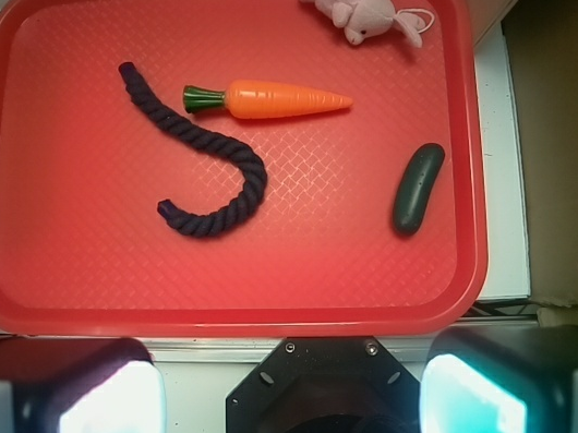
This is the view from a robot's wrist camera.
(1) Are the camera and the spot at <432, 5> separated by more than 20cm? Reply YES or NO.
Solution: YES
(2) Please report the distance between the lens and the tray located at <79, 239>.
Solution: 28.6cm
(3) How far off is the pickle located at <418, 189> from whoever took this picture?
Solution: 27.0cm
(4) The pickle located at <418, 189> from the tray located at <79, 239>, distance?
Solution: 27.2cm
(5) How far does the camera sit from the spot at <238, 70>?
Solution: 30.1cm
